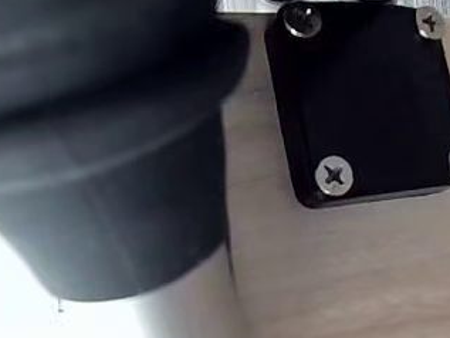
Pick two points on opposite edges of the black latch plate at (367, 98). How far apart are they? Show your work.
Real span ≈ 5.1 cm
Opposite edges: (350, 1), (386, 197)
Span in the image = √((386 - 350)² + (197 - 1)²) = 199 px
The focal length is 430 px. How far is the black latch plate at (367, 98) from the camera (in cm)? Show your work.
Distance from the camera = focal length × real span / span in the image = 430 × 5.1 / 199 = 11.0 cm
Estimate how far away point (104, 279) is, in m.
0.060
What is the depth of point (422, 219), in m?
0.110
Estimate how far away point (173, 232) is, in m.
0.062
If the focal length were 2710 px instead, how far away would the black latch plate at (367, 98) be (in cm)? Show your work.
Distance from the camera = focal length × real span / span in the image = 2710 × 5.1 / 199 = 69.5 cm
